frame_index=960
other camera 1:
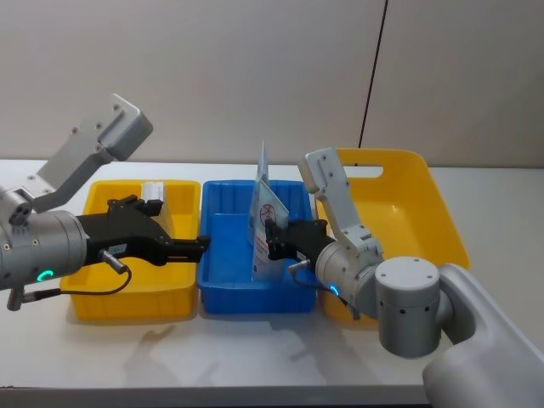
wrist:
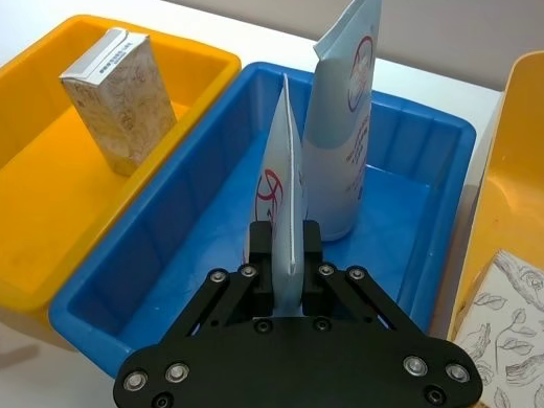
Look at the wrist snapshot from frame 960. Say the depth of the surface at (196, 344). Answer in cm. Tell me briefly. The surface at (196, 344) sits 11.6 cm from the camera.
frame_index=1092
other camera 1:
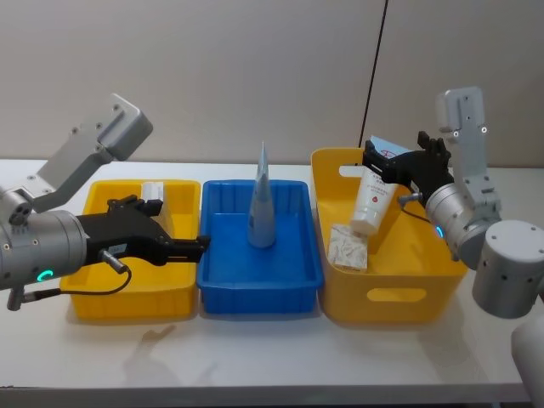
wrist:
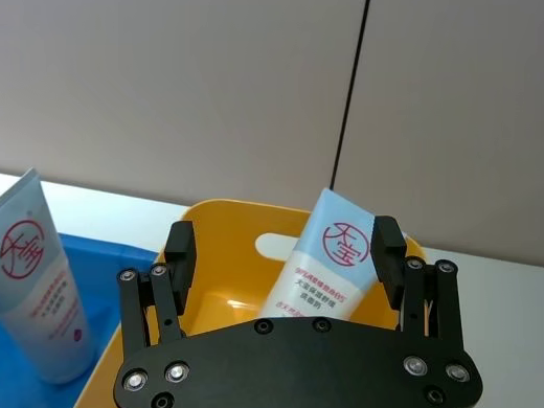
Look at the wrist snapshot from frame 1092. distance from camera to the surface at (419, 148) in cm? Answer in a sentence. The camera sees the surface at (419, 148) at a depth of 42.6 cm.
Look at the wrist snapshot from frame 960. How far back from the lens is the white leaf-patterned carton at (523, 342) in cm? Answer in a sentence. The white leaf-patterned carton at (523, 342) appears at a camera distance of 23.3 cm.
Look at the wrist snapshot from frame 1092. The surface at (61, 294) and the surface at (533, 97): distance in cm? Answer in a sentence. The surface at (533, 97) lies at a distance from the surface at (61, 294) of about 43.0 cm.
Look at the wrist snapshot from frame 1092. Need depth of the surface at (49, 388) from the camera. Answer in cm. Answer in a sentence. Seen from the camera, the surface at (49, 388) lies at a depth of 33.1 cm.
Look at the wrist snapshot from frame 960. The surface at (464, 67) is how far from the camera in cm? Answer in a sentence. The camera sees the surface at (464, 67) at a depth of 41.2 cm.
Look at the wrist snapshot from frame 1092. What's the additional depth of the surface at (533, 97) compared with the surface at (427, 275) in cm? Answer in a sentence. Measured from the camera, the surface at (533, 97) sits behind the surface at (427, 275) by 22.0 cm.
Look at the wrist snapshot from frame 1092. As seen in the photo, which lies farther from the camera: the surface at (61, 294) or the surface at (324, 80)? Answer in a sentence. Looking at the surface at (61, 294) and the surface at (324, 80), the one further back is the surface at (324, 80).
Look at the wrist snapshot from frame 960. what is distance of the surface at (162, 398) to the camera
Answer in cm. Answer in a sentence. The distance between the lens and the surface at (162, 398) is 10.4 cm.
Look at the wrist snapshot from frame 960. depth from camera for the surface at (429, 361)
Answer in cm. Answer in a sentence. The surface at (429, 361) has a depth from the camera of 11.1 cm.
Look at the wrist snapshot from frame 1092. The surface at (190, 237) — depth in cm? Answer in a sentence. The picture puts the surface at (190, 237) at a depth of 16.9 cm.
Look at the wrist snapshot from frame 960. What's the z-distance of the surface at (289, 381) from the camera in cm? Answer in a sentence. The camera is separated from the surface at (289, 381) by 10.6 cm.
